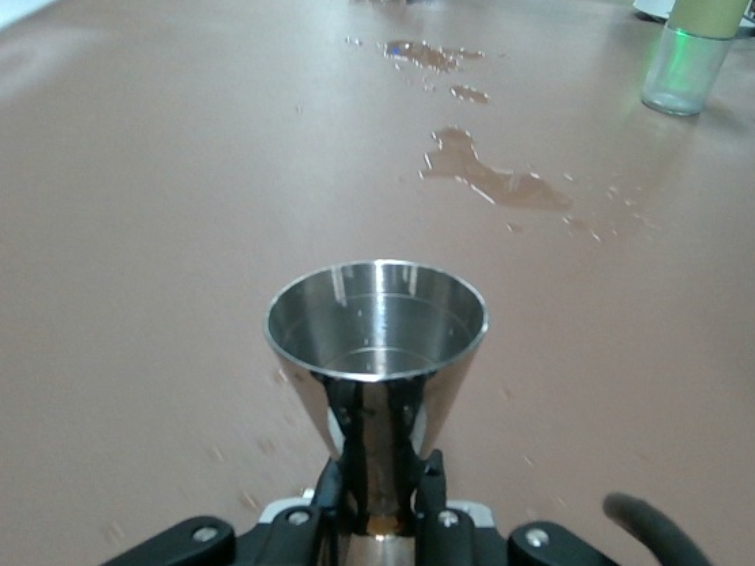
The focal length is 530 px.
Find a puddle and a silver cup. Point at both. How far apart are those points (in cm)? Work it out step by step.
Puddle: pixel (455, 160), depth ≈ 46.6 cm
Silver cup: pixel (374, 340), depth ≈ 13.7 cm
Difference across the image ≈ 14.0 cm
Depth difference = 46.6 - 13.7 = 32.9 cm
Total distance = √(difference across the image² + depth difference²) = √(14.0² + 32.9²) = 35.8 cm
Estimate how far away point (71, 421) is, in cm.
23.5
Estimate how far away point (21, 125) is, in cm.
44.0
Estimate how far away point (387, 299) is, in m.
0.137
